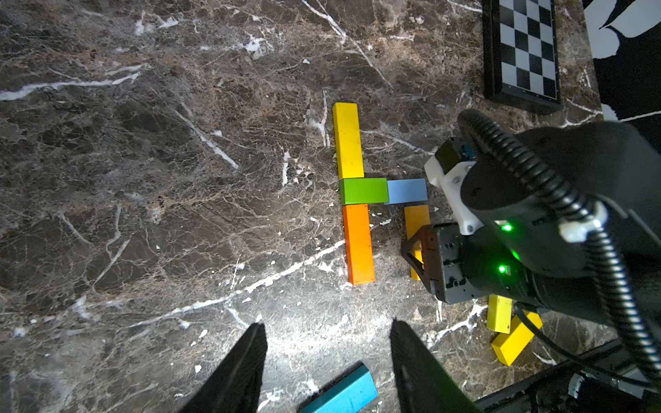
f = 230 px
Point <478, 358> closer than point <225, 142>? Answer yes or no.
Answer:
No
Not the pixel distance, the real one: how far is the blue block near <407, 191> from point <582, 287> in m? Just the number.
Answer:
0.187
How far is point <127, 152> located from point <453, 40> in m? Just the number.
Answer:
0.479
What's nearer the camera in this picture, point <127, 152> or the blue block near <407, 191>?
Answer:
point <127, 152>
What is the distance between point <478, 358> and point <318, 240>, measured point to point in m? Just the number.
Answer:
0.288
distance camera point <582, 287>
Measure in m. Just the number.
Answer:
0.134
Compare the depth of point <453, 40> and point <318, 240>. Which is farther?
Answer:
point <453, 40>
Report the depth value at point <196, 264>. Measure in m. Just the number.
Answer:
0.239
